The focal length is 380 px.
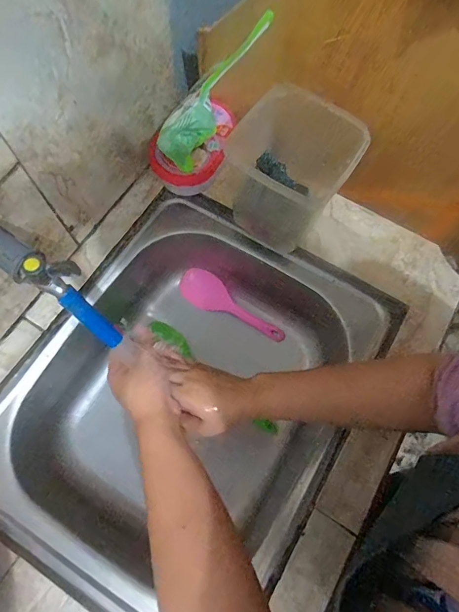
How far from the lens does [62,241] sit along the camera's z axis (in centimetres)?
49.4

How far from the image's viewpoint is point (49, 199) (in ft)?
1.419

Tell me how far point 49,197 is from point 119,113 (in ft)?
0.441

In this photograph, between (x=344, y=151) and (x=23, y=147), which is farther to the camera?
(x=344, y=151)

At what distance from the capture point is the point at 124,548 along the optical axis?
0.454 metres

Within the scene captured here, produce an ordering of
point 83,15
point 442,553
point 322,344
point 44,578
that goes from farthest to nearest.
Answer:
point 322,344 > point 44,578 > point 83,15 > point 442,553

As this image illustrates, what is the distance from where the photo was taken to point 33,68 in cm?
32.8

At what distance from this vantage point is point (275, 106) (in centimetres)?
46.8

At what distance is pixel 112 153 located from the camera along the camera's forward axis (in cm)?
48.2

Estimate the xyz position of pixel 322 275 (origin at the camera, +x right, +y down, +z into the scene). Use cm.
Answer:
(13.4, -4.4, 55.2)

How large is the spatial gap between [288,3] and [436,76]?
229 mm

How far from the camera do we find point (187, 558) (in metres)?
0.287

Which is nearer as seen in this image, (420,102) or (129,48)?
(129,48)

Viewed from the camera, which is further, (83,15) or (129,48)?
(129,48)

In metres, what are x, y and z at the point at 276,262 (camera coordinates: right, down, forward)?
(0.070, -0.065, 0.566)

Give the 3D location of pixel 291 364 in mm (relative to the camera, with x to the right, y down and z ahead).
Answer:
(105, 99, 646)

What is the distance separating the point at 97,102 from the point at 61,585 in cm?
52.6

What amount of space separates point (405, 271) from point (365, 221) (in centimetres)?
9.4

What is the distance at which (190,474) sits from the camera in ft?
1.137

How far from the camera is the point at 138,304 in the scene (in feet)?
2.155

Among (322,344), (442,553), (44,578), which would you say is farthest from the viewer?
(322,344)

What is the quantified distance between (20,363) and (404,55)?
2.089 ft

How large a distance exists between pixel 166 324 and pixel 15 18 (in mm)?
455
